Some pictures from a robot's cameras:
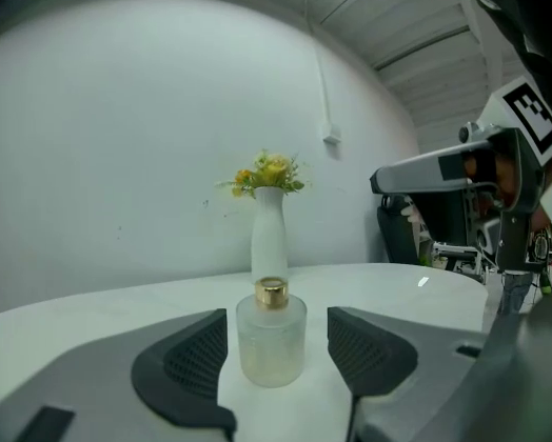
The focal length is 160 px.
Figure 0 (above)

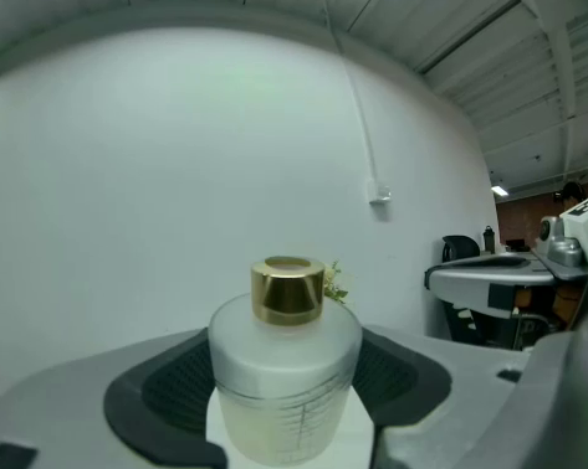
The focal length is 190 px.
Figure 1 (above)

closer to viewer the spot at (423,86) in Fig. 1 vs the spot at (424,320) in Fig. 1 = The spot at (424,320) in Fig. 1
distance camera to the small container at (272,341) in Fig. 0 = 4.0 inches
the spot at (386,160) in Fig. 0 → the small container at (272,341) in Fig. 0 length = 52.3 inches
